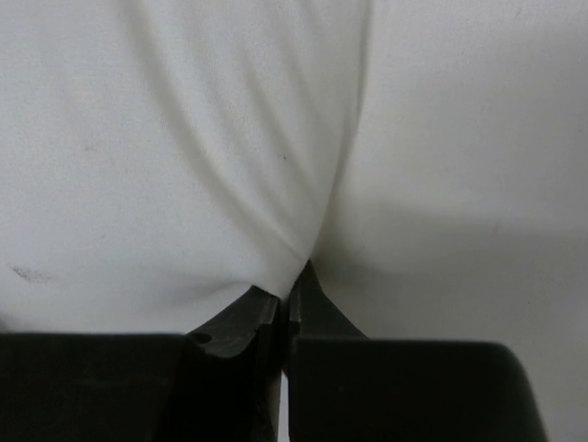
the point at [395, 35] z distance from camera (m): 0.110
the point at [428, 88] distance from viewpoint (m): 0.112
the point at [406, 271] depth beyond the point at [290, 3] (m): 0.027
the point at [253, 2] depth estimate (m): 0.110
